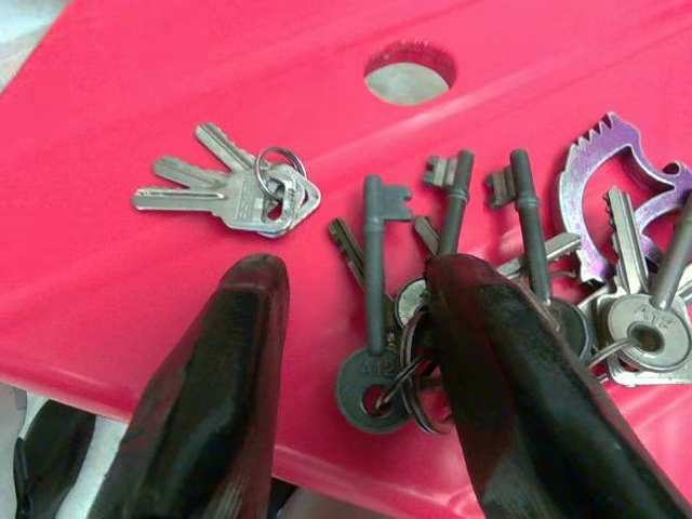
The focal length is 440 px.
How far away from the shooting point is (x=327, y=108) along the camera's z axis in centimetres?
14.1

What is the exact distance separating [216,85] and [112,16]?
4.8 cm

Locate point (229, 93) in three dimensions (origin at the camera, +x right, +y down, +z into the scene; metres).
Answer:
(-0.038, -0.052, 0.142)

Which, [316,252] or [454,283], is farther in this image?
[316,252]

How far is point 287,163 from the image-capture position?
0.424 feet

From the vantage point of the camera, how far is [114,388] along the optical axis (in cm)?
10.7

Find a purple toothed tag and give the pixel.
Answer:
(606, 180)

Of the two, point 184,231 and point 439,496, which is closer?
point 439,496

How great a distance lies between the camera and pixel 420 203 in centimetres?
13.0

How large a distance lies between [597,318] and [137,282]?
120 mm

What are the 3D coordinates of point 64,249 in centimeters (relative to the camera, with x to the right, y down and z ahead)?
(-7.7, -0.1, 11.9)

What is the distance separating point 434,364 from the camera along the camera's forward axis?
10.5cm

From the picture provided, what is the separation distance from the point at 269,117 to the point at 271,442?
100 millimetres

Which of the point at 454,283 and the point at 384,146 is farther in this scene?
the point at 384,146

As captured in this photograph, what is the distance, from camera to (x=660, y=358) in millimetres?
102

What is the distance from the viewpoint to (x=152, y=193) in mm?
123

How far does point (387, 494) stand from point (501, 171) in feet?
0.304

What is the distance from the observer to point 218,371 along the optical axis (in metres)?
0.060
